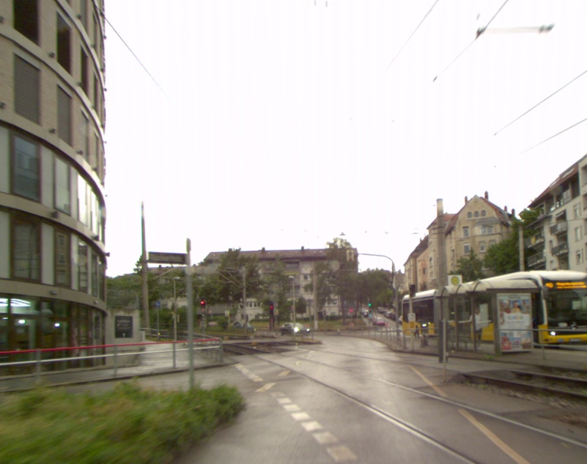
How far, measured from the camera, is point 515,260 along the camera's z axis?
6766 cm

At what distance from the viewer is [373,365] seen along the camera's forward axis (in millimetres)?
15085

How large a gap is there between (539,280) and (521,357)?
3.92 metres

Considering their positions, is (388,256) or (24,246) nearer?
(24,246)

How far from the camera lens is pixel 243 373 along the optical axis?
14.6 m

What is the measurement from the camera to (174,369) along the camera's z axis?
15319 mm

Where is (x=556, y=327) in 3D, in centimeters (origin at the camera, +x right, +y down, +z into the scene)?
(1015, 358, 1541)

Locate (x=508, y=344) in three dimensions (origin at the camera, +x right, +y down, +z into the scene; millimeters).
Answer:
(7350, 3733, 13754)

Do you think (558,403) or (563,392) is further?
(563,392)

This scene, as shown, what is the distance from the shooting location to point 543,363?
11961 millimetres

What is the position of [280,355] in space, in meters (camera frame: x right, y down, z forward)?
(-0.55, 6.01, 20.82)

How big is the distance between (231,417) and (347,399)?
301 centimetres

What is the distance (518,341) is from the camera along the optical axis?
13848mm

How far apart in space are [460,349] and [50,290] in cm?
1560

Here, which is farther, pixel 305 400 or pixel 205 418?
pixel 305 400

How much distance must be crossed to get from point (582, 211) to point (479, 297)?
4333cm

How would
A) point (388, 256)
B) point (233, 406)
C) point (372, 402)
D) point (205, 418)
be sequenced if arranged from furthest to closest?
point (388, 256) > point (372, 402) > point (233, 406) > point (205, 418)

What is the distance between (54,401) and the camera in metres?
7.43

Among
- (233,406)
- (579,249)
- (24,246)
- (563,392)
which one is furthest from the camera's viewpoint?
(579,249)

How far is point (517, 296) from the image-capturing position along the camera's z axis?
46.6 ft

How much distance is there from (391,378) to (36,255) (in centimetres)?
1320

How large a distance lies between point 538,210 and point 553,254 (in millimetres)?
16494

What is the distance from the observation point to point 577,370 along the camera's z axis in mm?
10425
